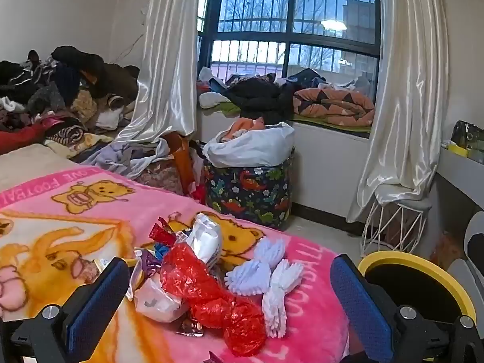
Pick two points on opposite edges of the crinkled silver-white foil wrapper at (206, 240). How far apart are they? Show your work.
Actual span ≈ 4.9 cm
Edges: (190, 233), (222, 247)
Apparent span = sqrt((222 - 190)^2 + (247 - 233)^2) = 35 px
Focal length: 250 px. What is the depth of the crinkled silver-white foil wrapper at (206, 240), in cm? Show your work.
Distance = focal length * actual span / apparent span = 250 * 4.9 / 35 = 35.0 cm
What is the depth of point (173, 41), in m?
1.56
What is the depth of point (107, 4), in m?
1.85
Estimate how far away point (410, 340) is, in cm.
4.7
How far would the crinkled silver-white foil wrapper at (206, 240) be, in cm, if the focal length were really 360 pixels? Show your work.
Distance = focal length * actual span / apparent span = 360 * 4.9 / 35 = 50.4 cm
